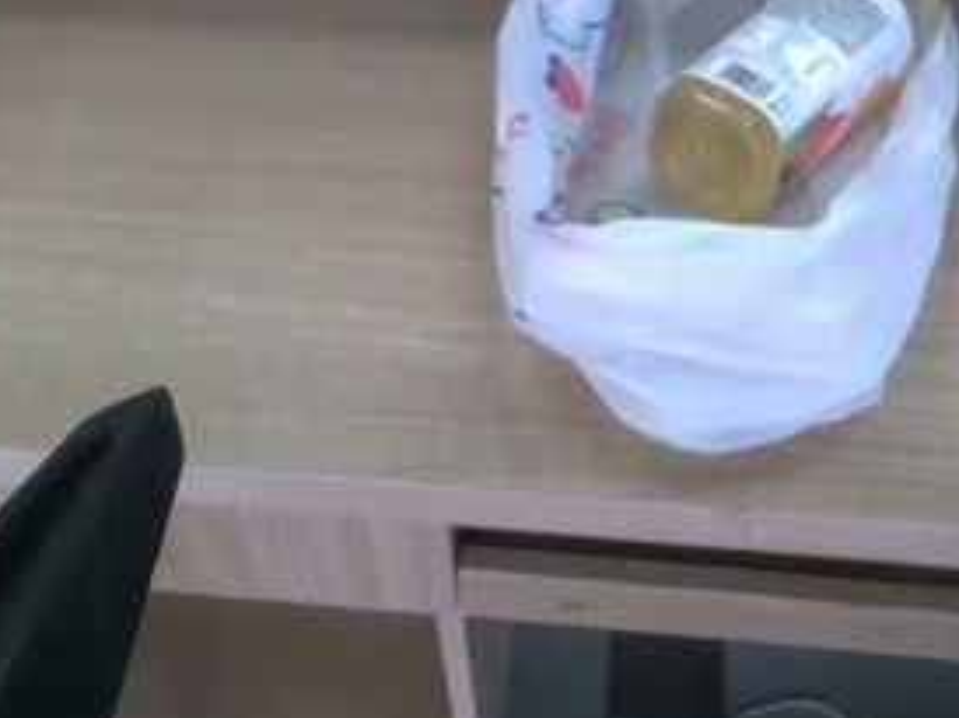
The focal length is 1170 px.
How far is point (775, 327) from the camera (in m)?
0.42
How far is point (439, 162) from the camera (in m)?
0.56
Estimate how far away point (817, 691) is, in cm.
116.2
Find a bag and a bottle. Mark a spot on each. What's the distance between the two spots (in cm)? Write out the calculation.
Bag: pixel (729, 327), depth ≈ 41.5 cm
Bottle: pixel (799, 78), depth ≈ 50.0 cm
Offset across the image ≈ 12.7 cm
Depth offset = 50.0 - 41.5 = 8.5 cm
Total distance = sqrt(offset across the image^2 + depth offset^2) = sqrt(12.7^2 + 8.5^2) = 15.3 cm
